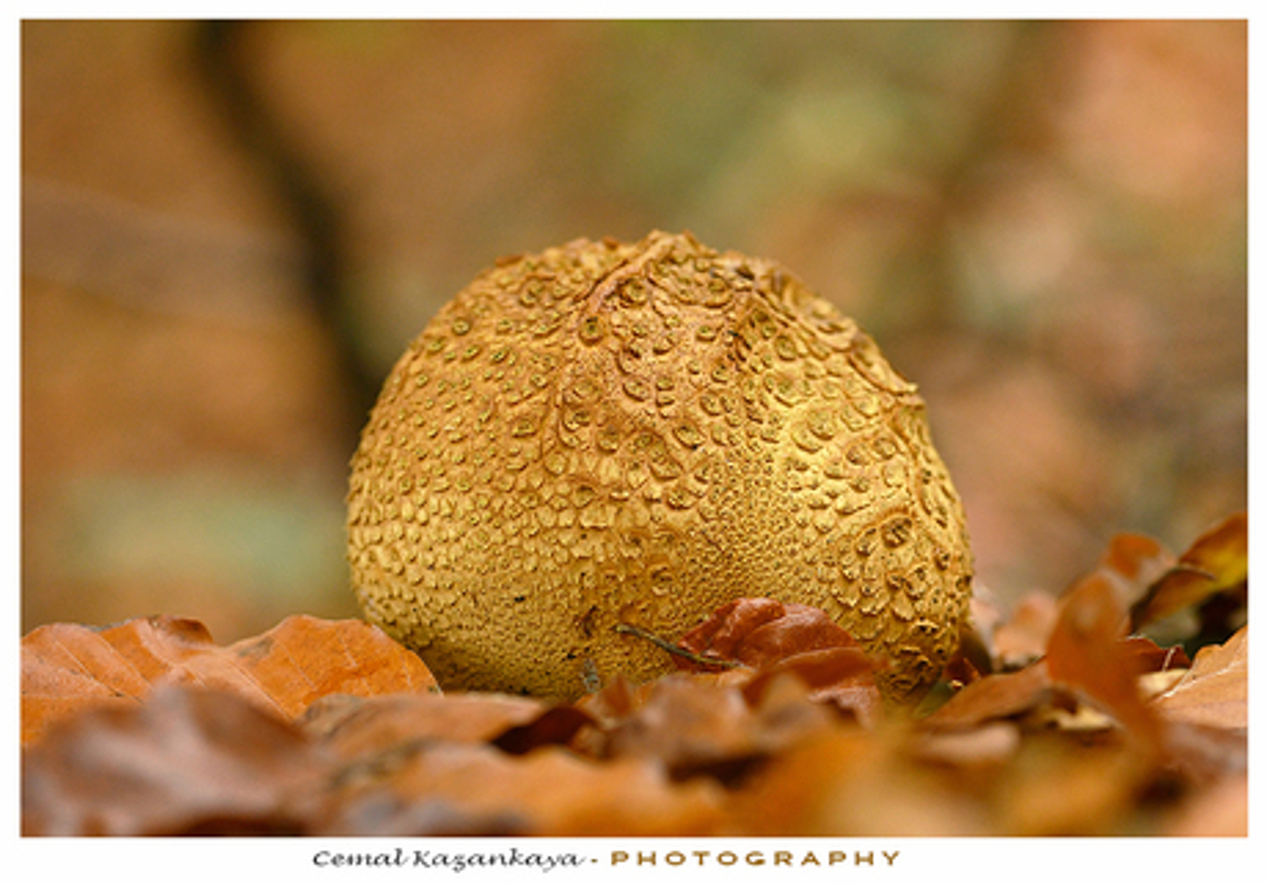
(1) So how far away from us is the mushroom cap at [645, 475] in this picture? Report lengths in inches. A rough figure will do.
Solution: 7 inches
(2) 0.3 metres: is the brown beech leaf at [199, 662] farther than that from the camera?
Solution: no
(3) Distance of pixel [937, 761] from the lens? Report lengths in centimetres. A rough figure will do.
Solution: 13 centimetres
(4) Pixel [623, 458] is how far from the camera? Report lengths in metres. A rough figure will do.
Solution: 0.18 metres
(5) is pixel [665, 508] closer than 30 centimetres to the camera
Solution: yes
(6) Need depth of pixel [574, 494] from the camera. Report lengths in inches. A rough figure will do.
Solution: 7 inches
